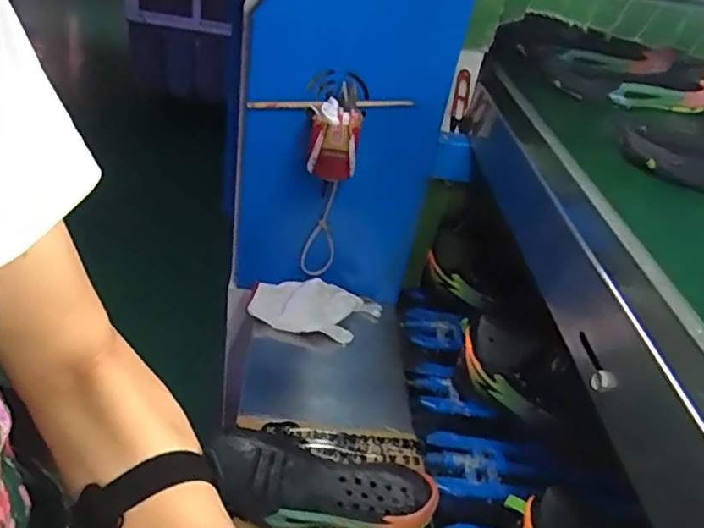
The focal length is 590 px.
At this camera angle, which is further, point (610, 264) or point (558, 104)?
point (558, 104)

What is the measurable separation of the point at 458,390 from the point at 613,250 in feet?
1.487

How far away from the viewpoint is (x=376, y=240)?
3.777 feet

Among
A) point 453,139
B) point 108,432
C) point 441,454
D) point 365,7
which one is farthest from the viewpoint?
point 365,7

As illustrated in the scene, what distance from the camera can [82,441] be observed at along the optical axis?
1.116 feet

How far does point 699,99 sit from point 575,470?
53.5cm

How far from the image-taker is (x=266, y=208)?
37.14 inches

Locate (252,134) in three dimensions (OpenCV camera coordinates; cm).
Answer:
(-14.9, -19.3, 87.7)

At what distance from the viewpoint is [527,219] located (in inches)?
25.93

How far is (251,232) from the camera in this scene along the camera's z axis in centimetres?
95.6

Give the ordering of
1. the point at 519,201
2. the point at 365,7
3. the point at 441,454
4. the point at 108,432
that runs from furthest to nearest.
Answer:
the point at 365,7 > the point at 441,454 > the point at 519,201 > the point at 108,432

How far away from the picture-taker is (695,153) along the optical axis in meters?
0.662

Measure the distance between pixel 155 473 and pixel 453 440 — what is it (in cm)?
58.2

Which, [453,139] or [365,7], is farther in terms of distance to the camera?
[365,7]

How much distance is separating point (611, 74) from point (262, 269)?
2.041 ft

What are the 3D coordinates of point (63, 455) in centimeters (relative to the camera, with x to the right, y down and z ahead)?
(-17.5, 11.6, 34.7)

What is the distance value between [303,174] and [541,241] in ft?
1.348

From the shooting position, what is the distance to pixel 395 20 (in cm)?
101.3

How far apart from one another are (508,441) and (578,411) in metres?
0.100

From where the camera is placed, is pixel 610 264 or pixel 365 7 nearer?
pixel 610 264

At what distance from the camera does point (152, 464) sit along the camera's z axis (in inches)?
13.01

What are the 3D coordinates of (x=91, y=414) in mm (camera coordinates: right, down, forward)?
(-155, 90, 342)

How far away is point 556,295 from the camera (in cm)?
56.9
